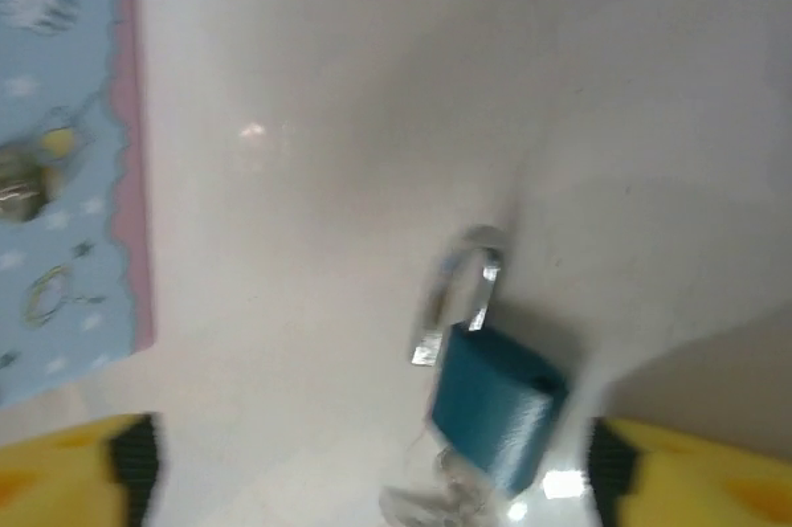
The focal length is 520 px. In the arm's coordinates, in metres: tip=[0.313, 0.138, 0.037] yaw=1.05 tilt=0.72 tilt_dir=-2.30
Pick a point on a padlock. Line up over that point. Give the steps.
Padlock: at (494, 395)
Going straight down, the gripper lands at: (432, 395)
Gap right in the picture ≈ 0.014 m
Gap up in the picture ≈ 0.007 m
Picture right, in the arm's axes = (cos(yaw), sin(yaw)) = (cos(1.05), sin(1.05)) = (0.498, 0.867)
Picture up, in the arm's axes = (-sin(yaw), cos(yaw)) = (-0.867, 0.498)
Move = gap right × picture right + gap up × picture up = 0.014 × (0.498, 0.867) + 0.007 × (-0.867, 0.498) = (0.001, 0.016) m
Goal = tip + move = (0.313, 0.138) + (0.001, 0.016) = (0.314, 0.154) m
Length of the move = √(0.001² + 0.016²) = 0.016 m
Lined up before the move (within 0.02 m)? 0.016 < 0.02, so yes
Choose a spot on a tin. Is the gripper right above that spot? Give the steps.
Tin: at (15, 187)
Going straight down, the gripper lands at: (432, 395)
Gap right in the picture ≈ -0.128 m
Gap up in the picture ≈ 0.032 m
Picture right, in the arm's axes = (cos(yaw), sin(yaw)) = (cos(1.05), sin(1.05)) = (0.498, 0.867)
Picture up, in the arm's axes = (-sin(yaw), cos(yaw)) = (-0.867, 0.498)
Move = gap right × picture right + gap up × picture up = -0.128 × (0.498, 0.867) + 0.032 × (-0.867, 0.498) = (-0.091, -0.095) m
Goal = tip + move = (0.313, 0.138) + (-0.091, -0.095) = (0.222, 0.043) m
Length of the move = √((-0.091)² + (-0.095)²) = 0.132 m
Lined up (within 0.02 m)? 0.132 ≥ 0.02, so no
